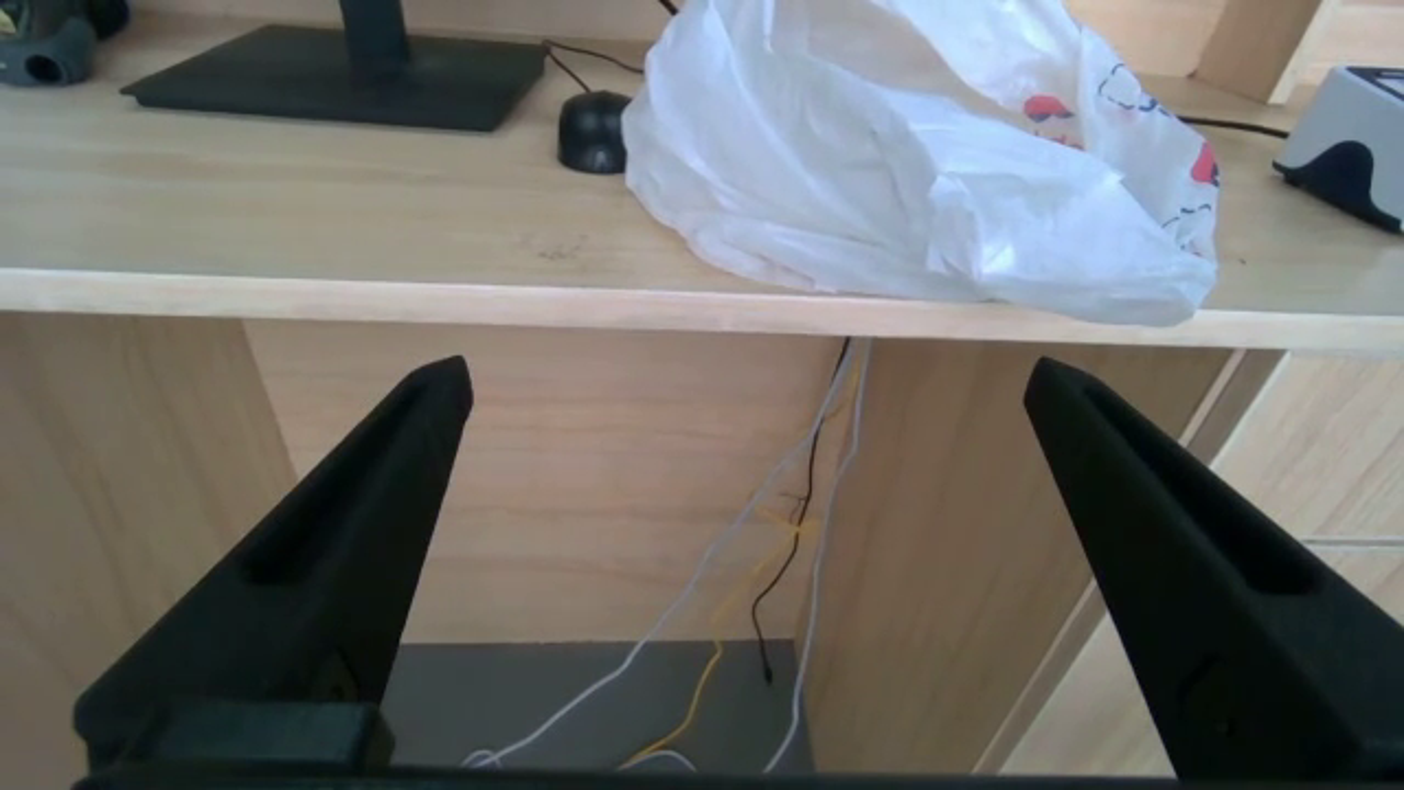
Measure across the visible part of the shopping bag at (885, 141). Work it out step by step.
True size ≈ 32.9 cm
Opposite edges: (564, 108), (1221, 176)
Size in the image = sqrt((1221 - 564)^2 + (176 - 108)^2) = 661 px
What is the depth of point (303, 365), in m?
0.806
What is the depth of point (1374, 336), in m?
0.344
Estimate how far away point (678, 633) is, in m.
1.098
